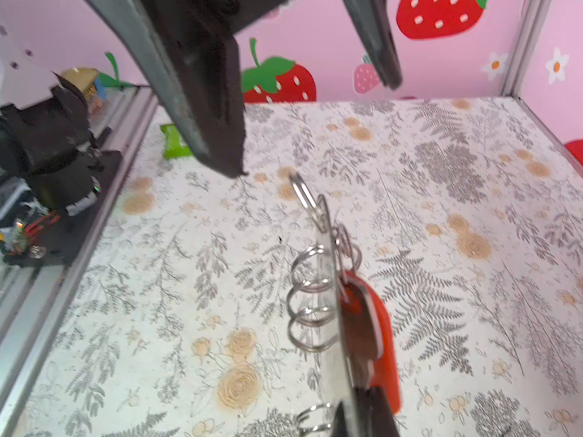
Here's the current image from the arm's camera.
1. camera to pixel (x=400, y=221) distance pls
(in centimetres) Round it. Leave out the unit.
49
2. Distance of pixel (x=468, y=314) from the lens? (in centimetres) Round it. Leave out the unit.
39
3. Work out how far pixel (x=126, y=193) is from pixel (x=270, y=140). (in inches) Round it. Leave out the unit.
9
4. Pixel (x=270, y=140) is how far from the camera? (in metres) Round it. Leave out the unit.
0.64
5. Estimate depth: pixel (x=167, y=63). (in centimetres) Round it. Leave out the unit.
9
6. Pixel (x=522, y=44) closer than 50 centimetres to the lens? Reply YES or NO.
NO
